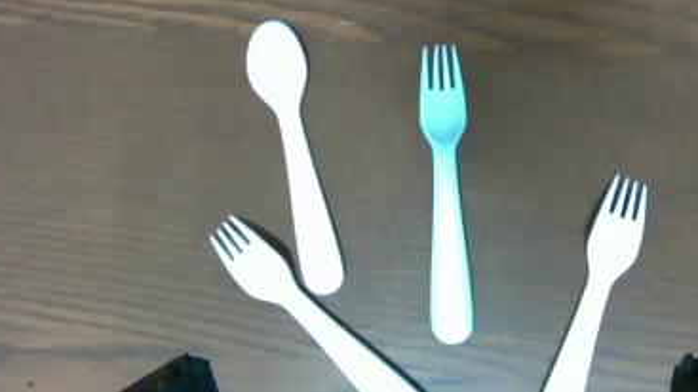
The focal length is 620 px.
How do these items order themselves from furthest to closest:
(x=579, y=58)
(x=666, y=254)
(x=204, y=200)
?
(x=204, y=200) > (x=579, y=58) > (x=666, y=254)

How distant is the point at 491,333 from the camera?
1.064ft

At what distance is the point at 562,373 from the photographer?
31.3 cm

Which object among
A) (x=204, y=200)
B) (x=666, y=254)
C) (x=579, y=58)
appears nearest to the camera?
(x=666, y=254)

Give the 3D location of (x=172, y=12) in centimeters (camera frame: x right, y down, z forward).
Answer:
(-10.4, -11.0, 38.2)

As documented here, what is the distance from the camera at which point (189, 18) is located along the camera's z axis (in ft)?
1.246

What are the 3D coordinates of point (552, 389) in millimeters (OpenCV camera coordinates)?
(106, 101, 313)

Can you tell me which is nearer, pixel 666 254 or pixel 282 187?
pixel 666 254

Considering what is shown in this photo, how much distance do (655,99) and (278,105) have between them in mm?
211

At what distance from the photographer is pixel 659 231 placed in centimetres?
31.1

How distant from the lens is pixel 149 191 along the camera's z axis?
14.67 inches

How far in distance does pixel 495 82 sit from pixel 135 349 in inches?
9.79

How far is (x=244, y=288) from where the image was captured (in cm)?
34.9

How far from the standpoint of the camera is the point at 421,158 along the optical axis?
0.342 metres

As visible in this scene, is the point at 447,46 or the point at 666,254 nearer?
the point at 666,254

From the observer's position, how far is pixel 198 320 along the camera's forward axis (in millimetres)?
358

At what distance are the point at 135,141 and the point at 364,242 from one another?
147 mm

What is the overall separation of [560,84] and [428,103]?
0.243 feet

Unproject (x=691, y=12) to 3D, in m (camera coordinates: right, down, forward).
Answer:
(0.191, -0.103, 0.319)

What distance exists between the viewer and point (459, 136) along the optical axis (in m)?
0.338

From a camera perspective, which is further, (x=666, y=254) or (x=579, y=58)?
(x=579, y=58)

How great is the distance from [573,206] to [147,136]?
24.6 centimetres

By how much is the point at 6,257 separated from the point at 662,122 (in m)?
0.380
